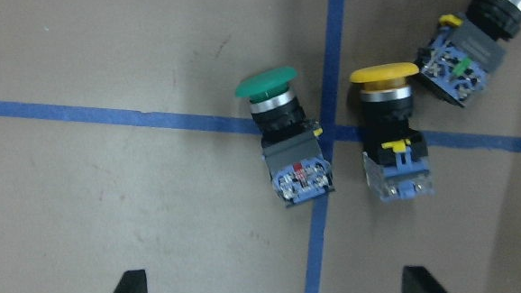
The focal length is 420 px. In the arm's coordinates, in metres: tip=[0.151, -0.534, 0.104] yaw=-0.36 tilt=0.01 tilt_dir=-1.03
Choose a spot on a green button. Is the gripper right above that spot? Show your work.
Green button: at (287, 136)
Spot straight below the gripper: (257, 192)
Gap right in the image ≈ 0.017 m
Gap up in the image ≈ 0.042 m
Image right, in the arm's axes = (cos(yaw), sin(yaw)) = (cos(-0.36), sin(-0.36)) = (0.936, -0.352)
Image up, in the arm's axes = (-sin(yaw), cos(yaw)) = (0.352, 0.936)
Move = gap right × image right + gap up × image up = 0.017 × (0.936, -0.352) + 0.042 × (0.352, 0.936) = (0.031, 0.033) m
Goal = tip + move = (0.151, -0.534) + (0.031, 0.033) = (0.182, -0.501) m
Distance to move = √(0.031² + 0.033²) = 0.045 m
Lined up (within 0.02 m)? 0.045 ≥ 0.02, so no
